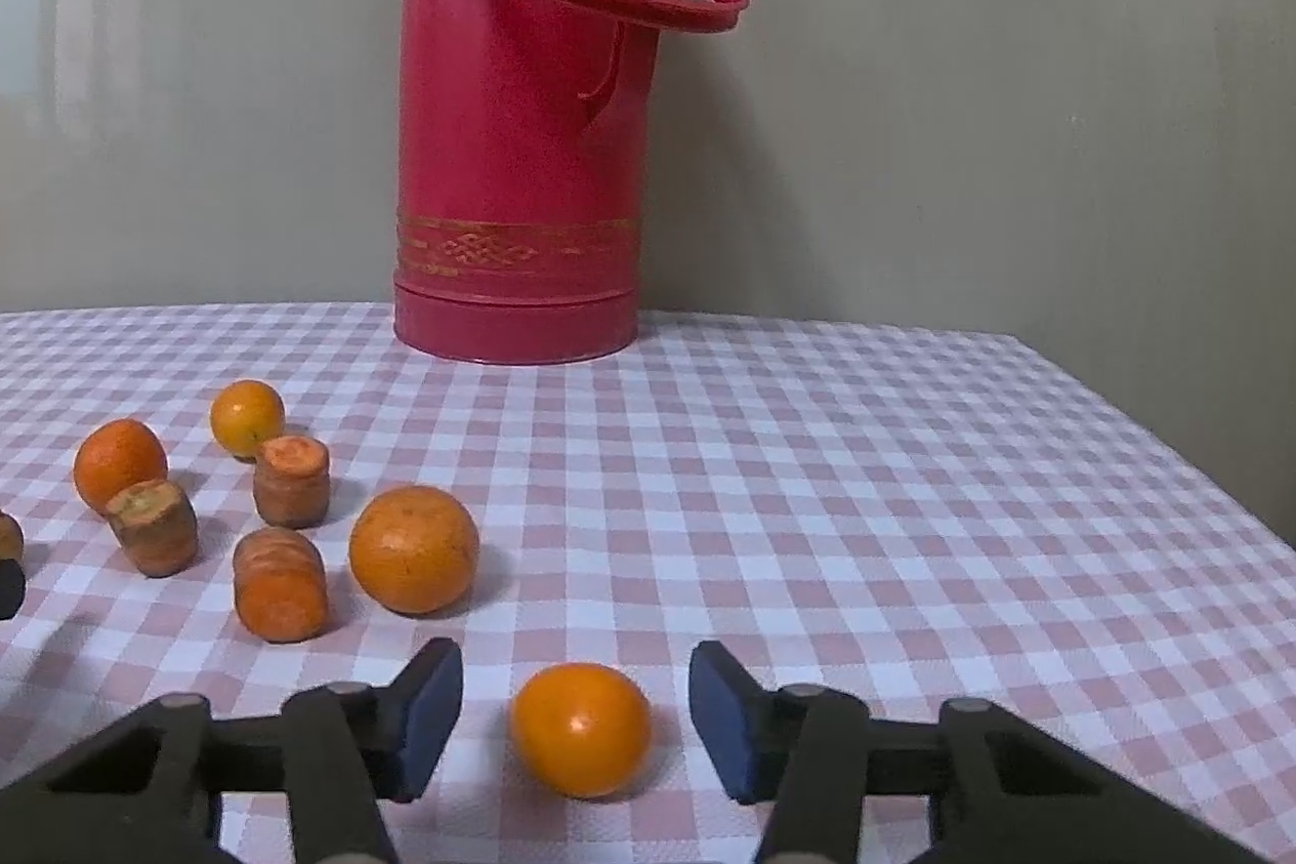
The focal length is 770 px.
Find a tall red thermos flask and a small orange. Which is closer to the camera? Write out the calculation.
Tall red thermos flask: at (497, 73), depth ≈ 35.6 cm
Small orange: at (583, 730), depth ≈ 16.1 cm
Comparison: 16.1 < 35.6
Closer: small orange
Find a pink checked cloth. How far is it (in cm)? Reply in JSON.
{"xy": [907, 522], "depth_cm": 29.2}
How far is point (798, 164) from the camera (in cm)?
51.7
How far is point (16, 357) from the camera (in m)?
0.418
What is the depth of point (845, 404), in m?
0.400
